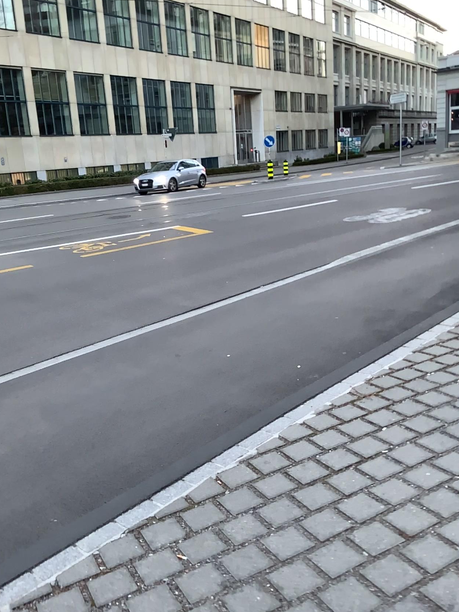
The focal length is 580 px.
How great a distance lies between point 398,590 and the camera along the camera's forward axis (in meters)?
2.11

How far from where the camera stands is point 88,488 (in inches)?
118

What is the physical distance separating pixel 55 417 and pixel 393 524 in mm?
2356

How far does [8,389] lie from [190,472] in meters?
2.13

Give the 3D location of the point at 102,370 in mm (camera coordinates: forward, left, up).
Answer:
(4710, 1029, -524)

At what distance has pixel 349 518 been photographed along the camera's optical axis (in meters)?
2.53

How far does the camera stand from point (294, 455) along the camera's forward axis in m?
3.12

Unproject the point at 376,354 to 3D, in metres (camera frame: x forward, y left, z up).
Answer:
(4.45, -1.11, -0.37)

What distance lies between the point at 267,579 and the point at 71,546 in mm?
890

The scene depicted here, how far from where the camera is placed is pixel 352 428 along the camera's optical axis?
11.0ft

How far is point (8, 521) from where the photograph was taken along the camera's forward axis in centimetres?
278

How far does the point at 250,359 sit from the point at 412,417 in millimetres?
1519

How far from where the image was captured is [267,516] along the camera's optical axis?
2.63 m

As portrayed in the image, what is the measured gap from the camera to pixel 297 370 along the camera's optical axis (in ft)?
14.1

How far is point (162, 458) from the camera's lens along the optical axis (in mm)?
3236

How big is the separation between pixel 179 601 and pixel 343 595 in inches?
23.6

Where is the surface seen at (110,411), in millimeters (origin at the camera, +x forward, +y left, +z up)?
(3909, 797, -709)
